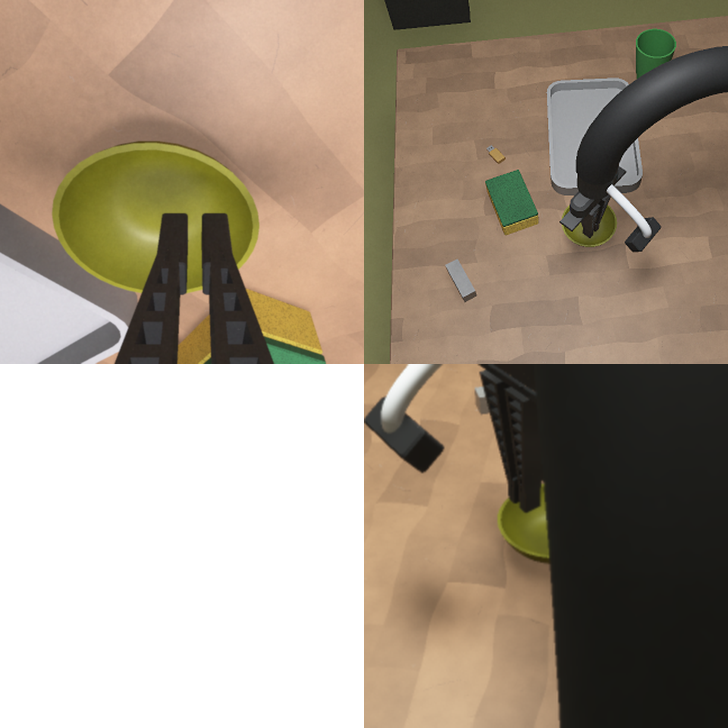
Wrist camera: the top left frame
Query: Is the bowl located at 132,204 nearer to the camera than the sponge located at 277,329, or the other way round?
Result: The closer one is the bowl.
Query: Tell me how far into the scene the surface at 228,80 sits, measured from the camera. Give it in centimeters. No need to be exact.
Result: About 13 centimeters.
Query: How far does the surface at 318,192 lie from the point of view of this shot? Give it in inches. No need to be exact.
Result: Estimated at 6 inches.
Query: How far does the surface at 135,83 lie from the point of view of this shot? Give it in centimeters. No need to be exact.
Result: Somewhere near 14 centimeters.
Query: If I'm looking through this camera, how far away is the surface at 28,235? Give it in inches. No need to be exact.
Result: Around 7 inches.
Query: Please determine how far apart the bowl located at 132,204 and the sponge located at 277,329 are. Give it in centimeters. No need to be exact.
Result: Somewhere around 12 centimeters.
